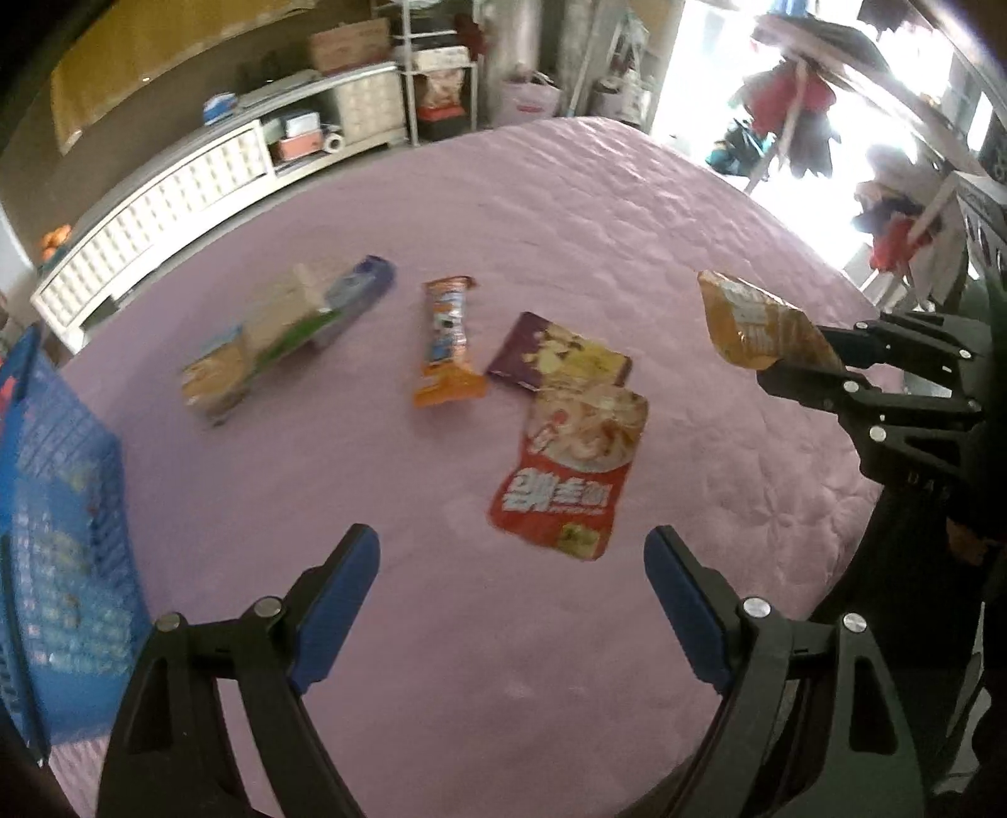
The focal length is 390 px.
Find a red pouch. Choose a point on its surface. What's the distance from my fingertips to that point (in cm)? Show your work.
Where the fingertips would meet: at (507, 522), depth ≈ 13.1 cm
Red pouch: at (582, 433), depth ≈ 19.6 cm
Ahead = object depth − fingertip depth = 19.6 − 13.1 = 6.5 cm
Right of the fingertips ≈ 3.8 cm
Down from the fingertips ≈ -2.9 cm
Total distance = √(ahead² + right² + down²) = √(6.5² + 3.8² + (-2.9)²) = 8.1 cm
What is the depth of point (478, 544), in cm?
17.2
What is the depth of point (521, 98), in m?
1.161
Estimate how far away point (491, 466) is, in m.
0.190
